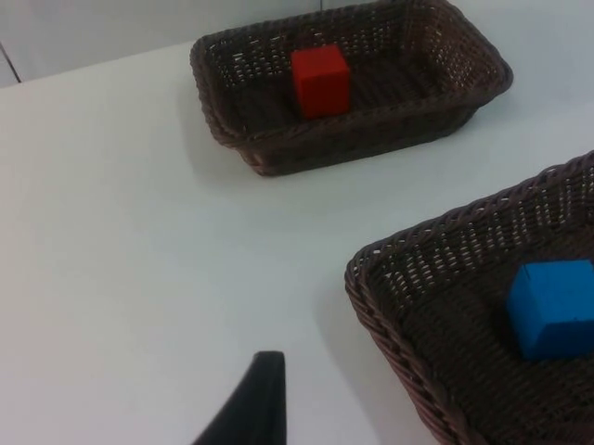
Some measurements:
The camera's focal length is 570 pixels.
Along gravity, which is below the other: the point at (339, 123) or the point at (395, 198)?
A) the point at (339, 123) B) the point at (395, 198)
B)
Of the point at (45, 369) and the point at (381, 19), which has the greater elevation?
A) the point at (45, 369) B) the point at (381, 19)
B)
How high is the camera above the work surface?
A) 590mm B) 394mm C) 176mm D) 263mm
B)
